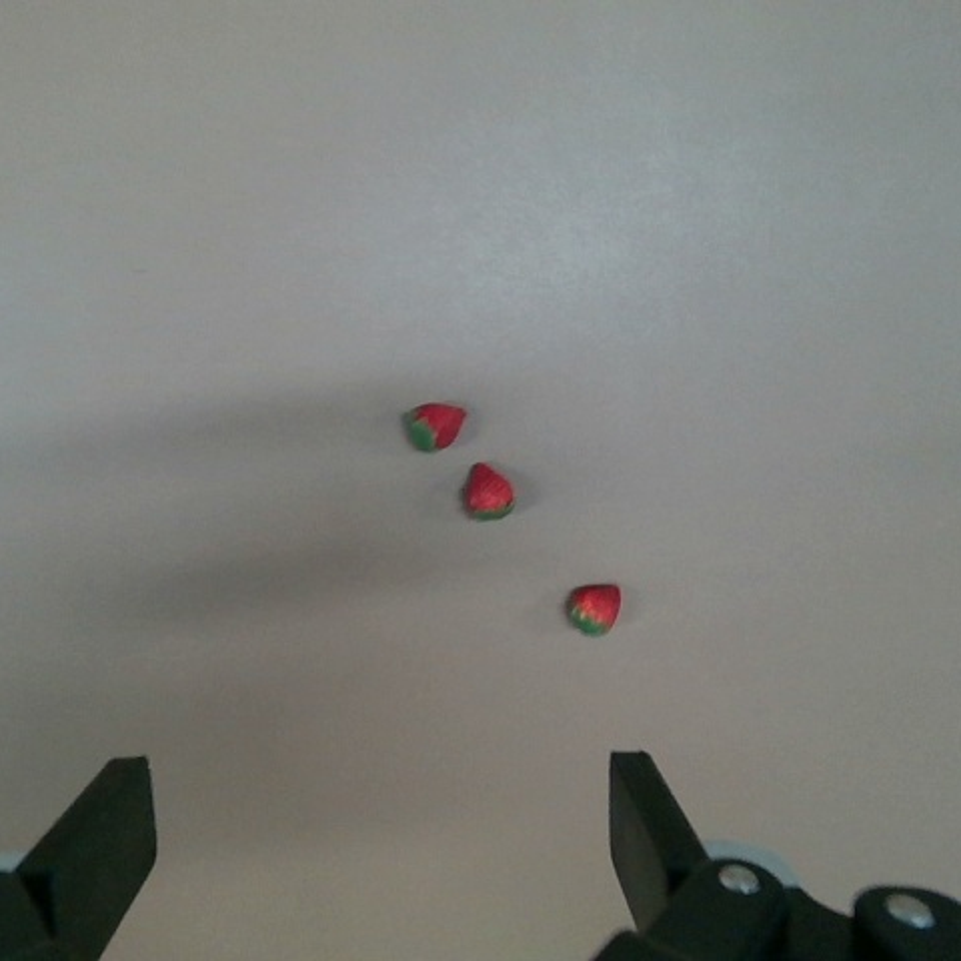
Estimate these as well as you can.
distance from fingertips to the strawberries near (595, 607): 36.7 cm
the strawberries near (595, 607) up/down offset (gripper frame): down: 6.2 cm
